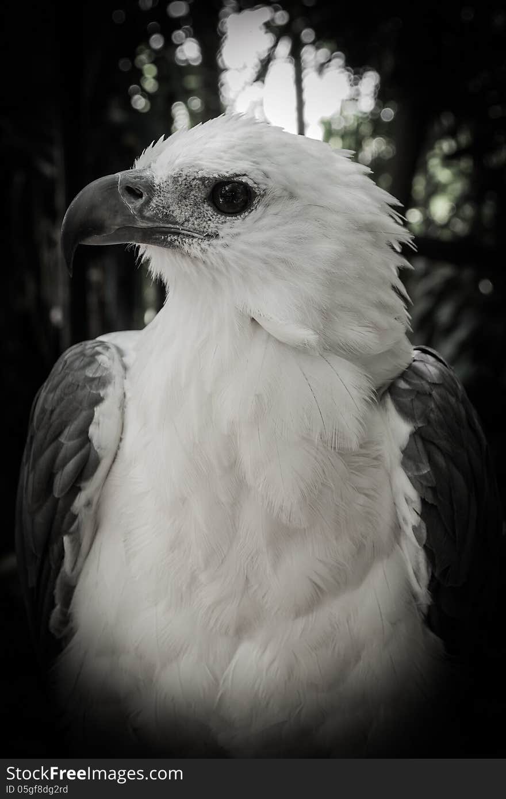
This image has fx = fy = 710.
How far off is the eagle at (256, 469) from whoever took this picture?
Depth: 31.4 cm.
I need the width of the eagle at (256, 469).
About 22.3 cm across.
